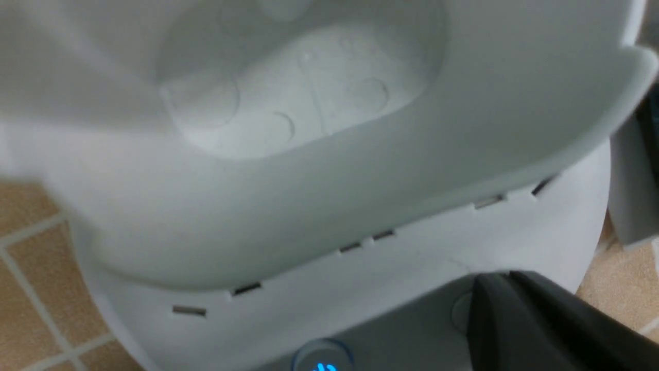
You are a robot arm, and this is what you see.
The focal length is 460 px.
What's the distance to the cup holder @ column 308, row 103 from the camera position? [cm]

10.3

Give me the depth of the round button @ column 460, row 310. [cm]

11.9

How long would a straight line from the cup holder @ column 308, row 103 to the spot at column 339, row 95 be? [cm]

0.7

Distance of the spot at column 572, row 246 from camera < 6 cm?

Nope.

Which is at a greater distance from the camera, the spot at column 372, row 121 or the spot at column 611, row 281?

spot at column 611, row 281

